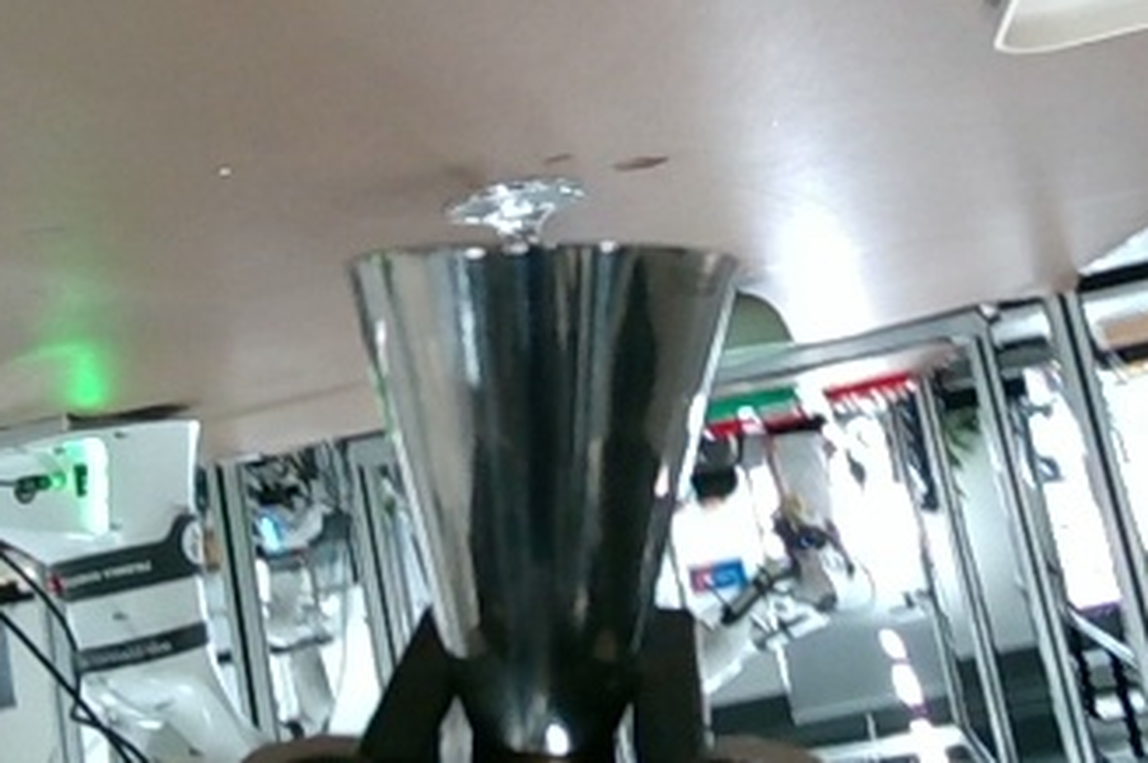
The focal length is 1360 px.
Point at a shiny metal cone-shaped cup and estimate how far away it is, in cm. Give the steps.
Location: (544, 369)
Edges: (544, 246), (544, 754)
Apparent size = 754 - 246 = 508 px
True size ≈ 5.0 cm
Depth = focal length · true size / apparent size = 1360 · 5.0 / 508 = 13.4 cm
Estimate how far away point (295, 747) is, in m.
0.132
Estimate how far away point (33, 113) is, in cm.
41.5
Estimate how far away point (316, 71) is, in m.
0.432
